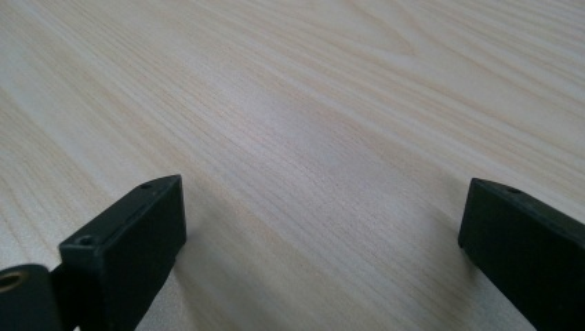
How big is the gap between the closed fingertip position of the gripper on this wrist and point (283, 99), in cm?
3.9

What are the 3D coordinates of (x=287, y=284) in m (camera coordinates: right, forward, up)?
(-0.001, 0.093, -0.037)

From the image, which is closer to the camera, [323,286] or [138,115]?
[323,286]

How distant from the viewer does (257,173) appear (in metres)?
0.11

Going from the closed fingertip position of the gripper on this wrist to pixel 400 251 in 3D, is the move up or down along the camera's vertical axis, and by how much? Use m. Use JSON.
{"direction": "down", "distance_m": 0.022}

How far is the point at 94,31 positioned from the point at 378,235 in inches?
6.37

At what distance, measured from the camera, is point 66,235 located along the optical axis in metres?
0.10

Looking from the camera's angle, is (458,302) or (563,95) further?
(563,95)

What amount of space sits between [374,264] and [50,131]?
0.436 feet

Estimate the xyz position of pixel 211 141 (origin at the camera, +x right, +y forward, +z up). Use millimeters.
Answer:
(-31, 116, 9)

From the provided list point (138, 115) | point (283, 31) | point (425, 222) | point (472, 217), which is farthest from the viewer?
point (283, 31)

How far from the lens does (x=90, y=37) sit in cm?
14.4

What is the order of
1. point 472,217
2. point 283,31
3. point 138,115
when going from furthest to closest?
1. point 283,31
2. point 138,115
3. point 472,217

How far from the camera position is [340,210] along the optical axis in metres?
0.10

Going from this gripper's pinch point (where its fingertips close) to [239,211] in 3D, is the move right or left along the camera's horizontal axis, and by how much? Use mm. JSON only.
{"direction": "left", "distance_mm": 27}

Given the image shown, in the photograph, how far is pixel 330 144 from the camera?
11.6 cm

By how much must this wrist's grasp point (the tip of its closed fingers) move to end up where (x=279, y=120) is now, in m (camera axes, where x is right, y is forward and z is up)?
(-0.014, 0.009, 0.025)

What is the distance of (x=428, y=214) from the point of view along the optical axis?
0.10m

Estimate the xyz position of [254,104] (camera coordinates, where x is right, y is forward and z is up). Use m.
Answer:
(-0.016, 0.125, 0.025)

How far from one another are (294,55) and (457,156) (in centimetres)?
8.1

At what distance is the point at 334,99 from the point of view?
126 millimetres

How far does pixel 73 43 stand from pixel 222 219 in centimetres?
11.9

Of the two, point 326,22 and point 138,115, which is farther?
point 326,22

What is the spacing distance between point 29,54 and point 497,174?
0.21 m

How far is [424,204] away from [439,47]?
8.2 cm

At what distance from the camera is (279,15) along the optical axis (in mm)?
151

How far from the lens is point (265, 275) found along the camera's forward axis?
0.308ft
